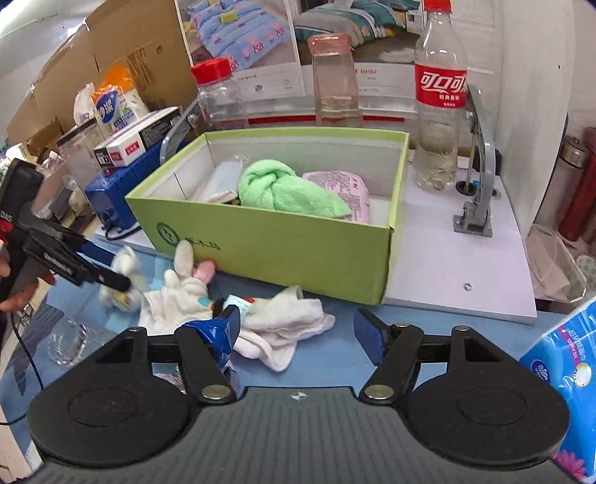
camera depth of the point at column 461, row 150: 0.348 m
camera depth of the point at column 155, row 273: 0.329 m
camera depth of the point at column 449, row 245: 0.264 m
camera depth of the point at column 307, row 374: 0.212 m
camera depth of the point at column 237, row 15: 0.338 m
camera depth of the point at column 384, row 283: 0.204 m
